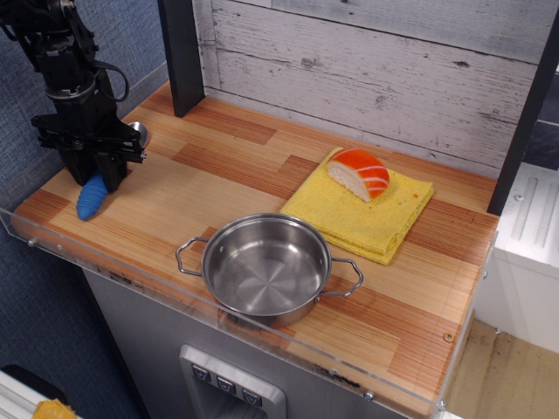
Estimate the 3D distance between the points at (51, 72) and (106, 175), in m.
0.105
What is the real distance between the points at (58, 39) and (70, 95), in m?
0.043
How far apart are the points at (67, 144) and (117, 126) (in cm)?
5.0
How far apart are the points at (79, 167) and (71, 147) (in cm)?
2.4
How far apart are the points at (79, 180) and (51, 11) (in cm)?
18.4
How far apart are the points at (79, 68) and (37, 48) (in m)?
0.032
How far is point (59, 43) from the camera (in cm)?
40.5
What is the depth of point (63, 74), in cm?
41.1
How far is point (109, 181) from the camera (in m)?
0.485
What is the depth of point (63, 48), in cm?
40.0
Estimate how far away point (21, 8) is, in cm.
33.2
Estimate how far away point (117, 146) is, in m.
0.469
